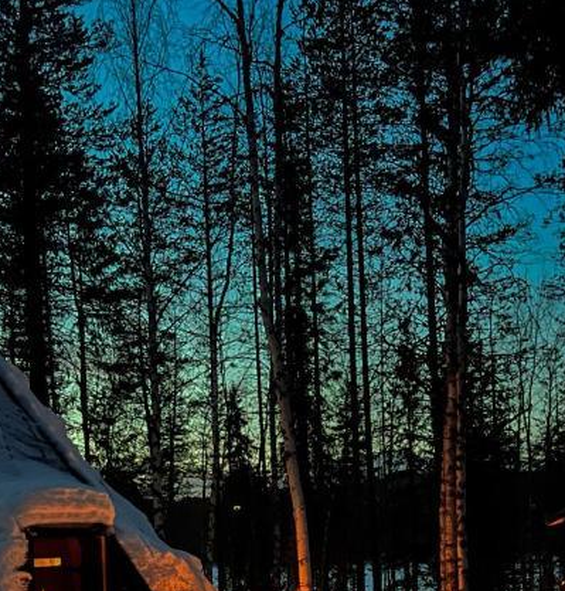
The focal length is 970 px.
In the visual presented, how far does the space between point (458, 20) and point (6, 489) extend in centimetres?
932

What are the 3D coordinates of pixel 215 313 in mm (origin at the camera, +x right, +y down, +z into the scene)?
(-1508, 441, 21972)

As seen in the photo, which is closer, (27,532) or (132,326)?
(27,532)

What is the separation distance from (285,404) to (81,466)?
349 cm

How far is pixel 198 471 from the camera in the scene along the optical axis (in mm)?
31025

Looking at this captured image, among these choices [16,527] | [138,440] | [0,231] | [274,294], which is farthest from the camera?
[138,440]

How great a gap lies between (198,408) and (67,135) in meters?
11.4

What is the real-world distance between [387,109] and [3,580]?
9.63m

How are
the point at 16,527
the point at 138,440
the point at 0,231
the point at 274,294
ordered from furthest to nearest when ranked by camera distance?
the point at 138,440 → the point at 0,231 → the point at 274,294 → the point at 16,527

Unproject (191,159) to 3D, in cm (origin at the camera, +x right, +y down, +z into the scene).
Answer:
(-206, -303, 2238)

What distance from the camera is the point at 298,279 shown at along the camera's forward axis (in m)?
22.2

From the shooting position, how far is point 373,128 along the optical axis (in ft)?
63.2

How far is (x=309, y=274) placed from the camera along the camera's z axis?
23.0m

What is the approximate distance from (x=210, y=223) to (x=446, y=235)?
28.5 feet

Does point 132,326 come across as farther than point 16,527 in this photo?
Yes

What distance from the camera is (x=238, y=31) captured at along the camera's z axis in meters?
14.1

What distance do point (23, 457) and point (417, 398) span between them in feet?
52.3

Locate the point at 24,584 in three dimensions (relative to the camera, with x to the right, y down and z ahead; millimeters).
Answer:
(-3128, 3498, 11384)

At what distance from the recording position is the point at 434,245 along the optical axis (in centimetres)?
1664

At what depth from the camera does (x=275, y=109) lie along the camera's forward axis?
1443cm

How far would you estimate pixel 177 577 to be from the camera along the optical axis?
12939mm

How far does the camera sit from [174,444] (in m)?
29.6
